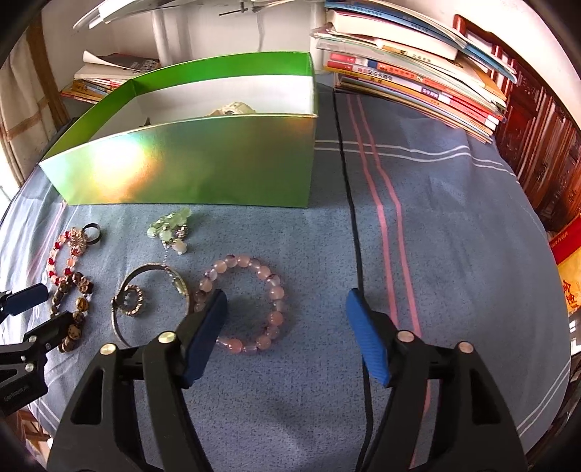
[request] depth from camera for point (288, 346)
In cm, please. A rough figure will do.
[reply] 11cm
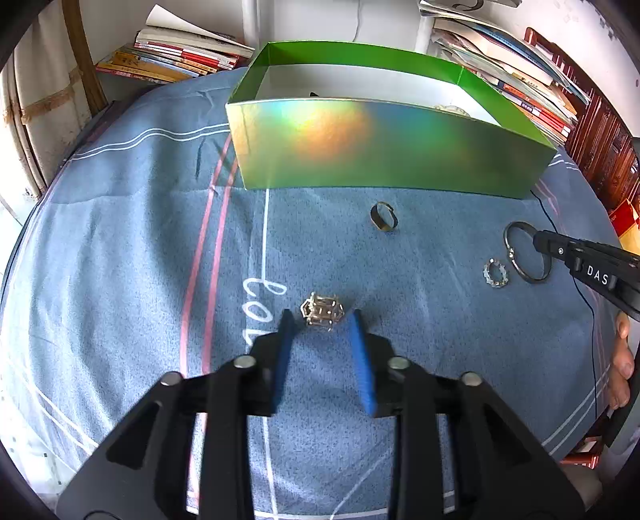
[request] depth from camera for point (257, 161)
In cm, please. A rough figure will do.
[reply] 15cm
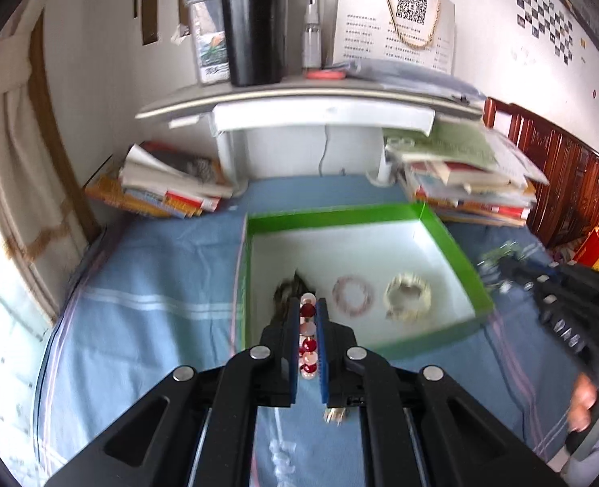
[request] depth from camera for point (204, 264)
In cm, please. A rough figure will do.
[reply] 37cm
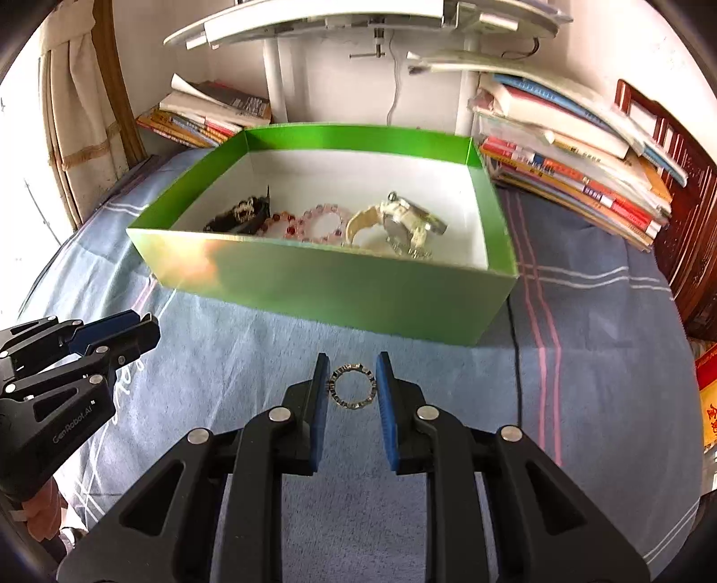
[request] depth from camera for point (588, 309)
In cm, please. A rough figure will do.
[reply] 18cm
